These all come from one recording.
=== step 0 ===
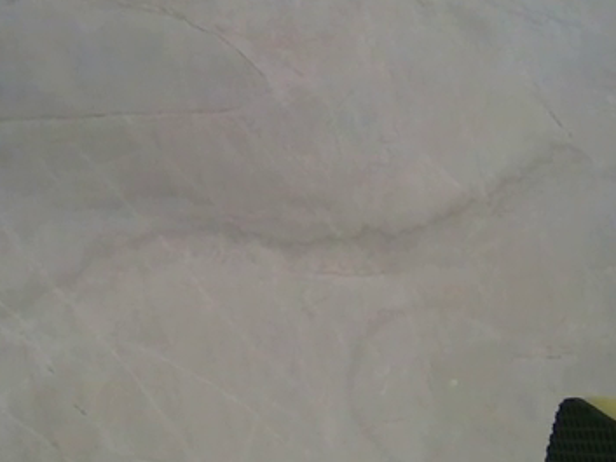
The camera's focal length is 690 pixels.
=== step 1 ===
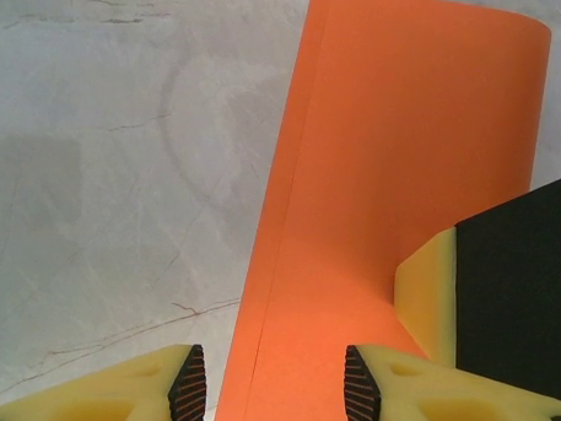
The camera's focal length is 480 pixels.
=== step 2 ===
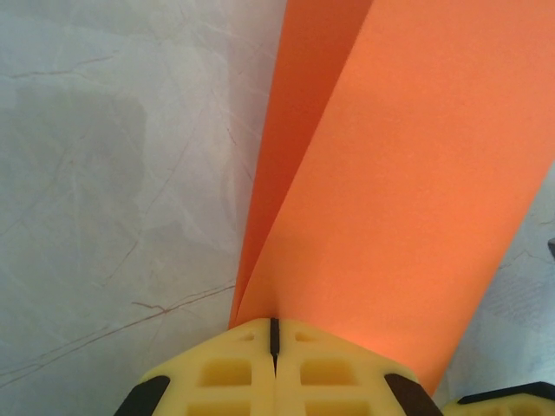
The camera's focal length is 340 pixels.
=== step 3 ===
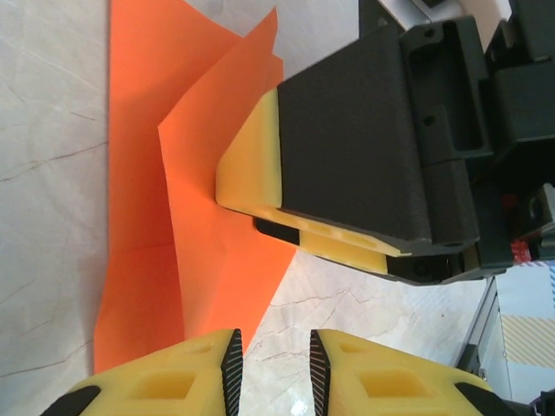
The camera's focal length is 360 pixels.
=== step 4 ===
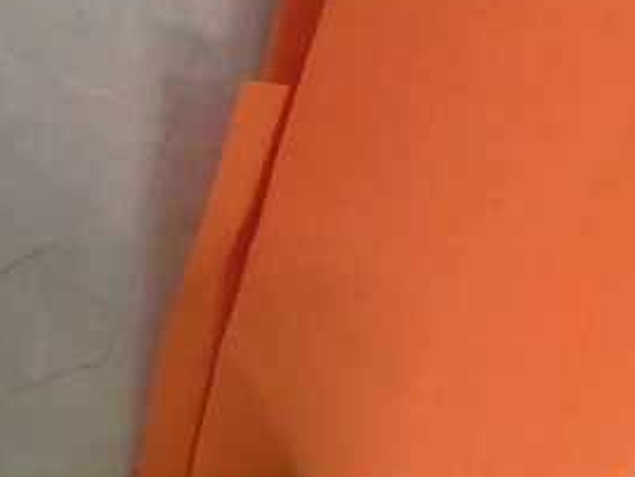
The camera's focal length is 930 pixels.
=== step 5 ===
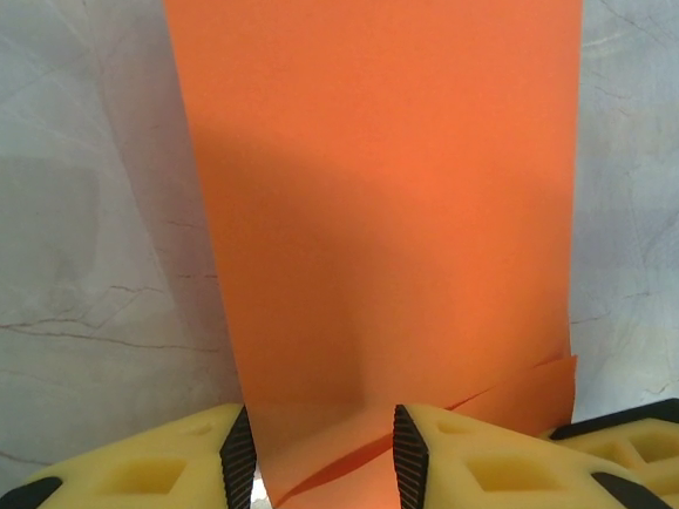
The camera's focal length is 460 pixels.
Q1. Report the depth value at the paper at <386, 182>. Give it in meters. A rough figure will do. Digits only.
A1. 0.11

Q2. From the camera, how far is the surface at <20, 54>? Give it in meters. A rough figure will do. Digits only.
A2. 0.07

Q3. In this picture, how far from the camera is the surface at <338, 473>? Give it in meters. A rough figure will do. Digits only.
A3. 0.11

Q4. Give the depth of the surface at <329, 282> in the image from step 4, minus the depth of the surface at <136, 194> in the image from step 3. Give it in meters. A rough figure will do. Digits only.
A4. -0.03

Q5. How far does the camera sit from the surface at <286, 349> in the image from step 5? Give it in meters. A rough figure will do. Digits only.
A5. 0.10

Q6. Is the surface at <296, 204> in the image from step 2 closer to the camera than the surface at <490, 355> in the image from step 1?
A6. yes

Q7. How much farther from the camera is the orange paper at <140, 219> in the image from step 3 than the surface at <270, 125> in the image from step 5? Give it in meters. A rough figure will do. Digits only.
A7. 0.03

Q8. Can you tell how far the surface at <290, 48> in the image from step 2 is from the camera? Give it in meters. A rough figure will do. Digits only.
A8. 0.08

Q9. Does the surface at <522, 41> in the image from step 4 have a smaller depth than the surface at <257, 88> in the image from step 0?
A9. yes

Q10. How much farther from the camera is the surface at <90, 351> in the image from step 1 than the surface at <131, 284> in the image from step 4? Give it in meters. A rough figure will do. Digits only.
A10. 0.04

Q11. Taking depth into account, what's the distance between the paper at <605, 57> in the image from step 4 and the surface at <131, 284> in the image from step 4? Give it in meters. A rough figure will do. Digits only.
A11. 0.06

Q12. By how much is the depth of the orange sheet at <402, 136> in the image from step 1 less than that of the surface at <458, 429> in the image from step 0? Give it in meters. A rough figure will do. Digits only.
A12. 0.12

